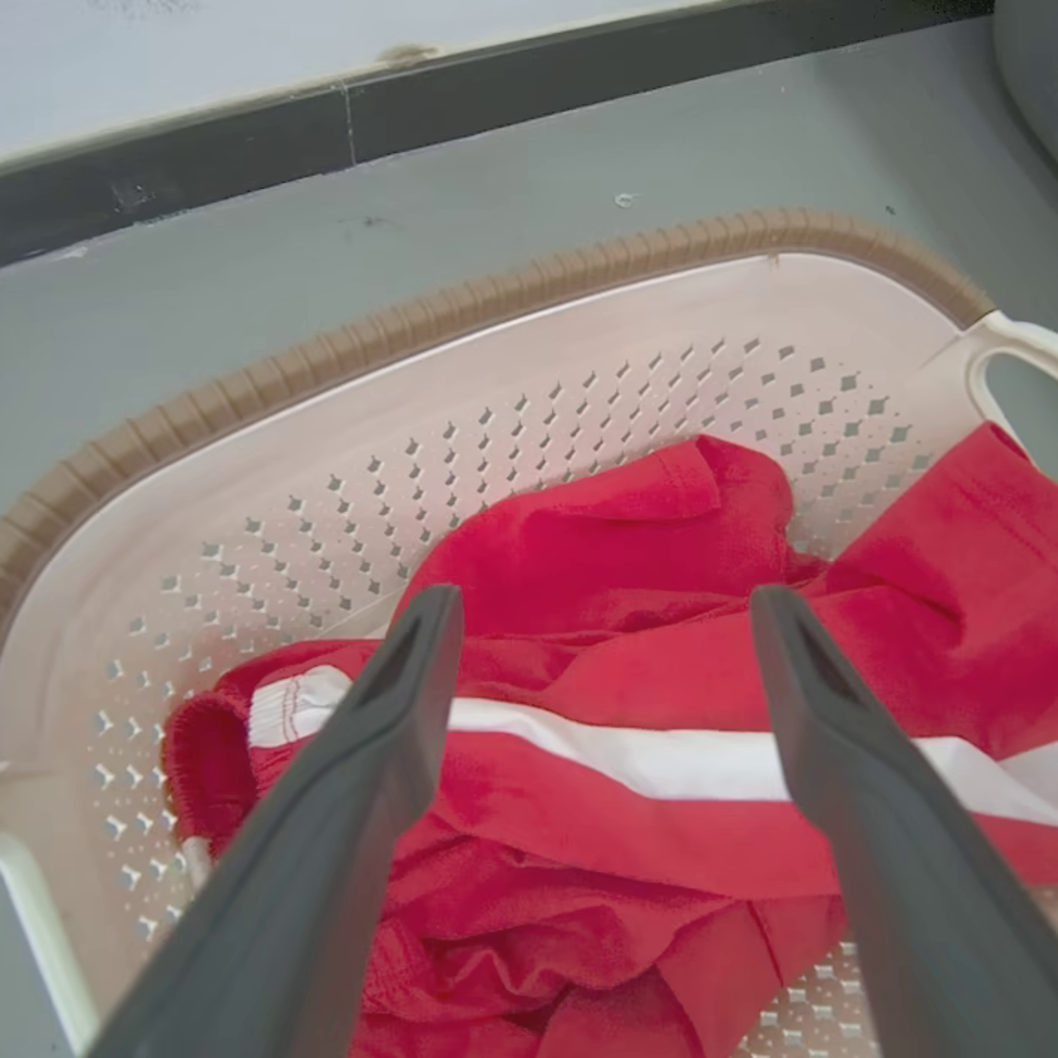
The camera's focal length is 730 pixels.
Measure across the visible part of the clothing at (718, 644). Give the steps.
Physical size ≈ 17.7 cm
Opposite edges: (656, 454), (820, 954)
Apparent size = √((820 − 656)² + (954 − 454)²) = 526 px
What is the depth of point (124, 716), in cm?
21.6
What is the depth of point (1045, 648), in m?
0.21
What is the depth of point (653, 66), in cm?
43.7
